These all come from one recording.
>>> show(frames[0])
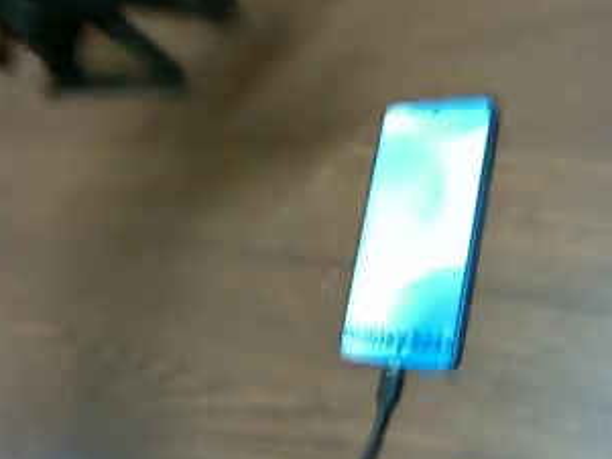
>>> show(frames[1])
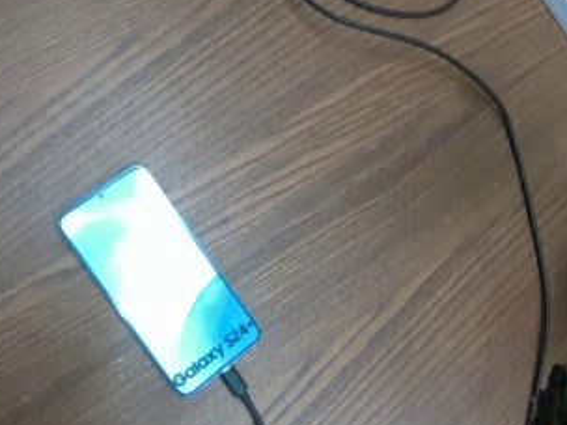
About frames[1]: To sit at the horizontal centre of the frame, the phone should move right.
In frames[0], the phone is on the right.
